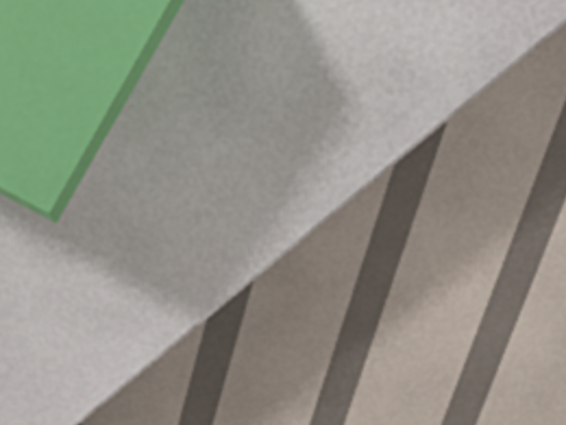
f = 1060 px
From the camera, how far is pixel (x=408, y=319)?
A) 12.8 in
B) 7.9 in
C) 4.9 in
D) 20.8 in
B
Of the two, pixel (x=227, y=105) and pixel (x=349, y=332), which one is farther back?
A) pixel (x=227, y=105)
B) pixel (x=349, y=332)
B
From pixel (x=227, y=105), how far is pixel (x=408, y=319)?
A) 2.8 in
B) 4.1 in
A
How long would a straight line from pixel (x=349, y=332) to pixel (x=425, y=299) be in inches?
0.6 in
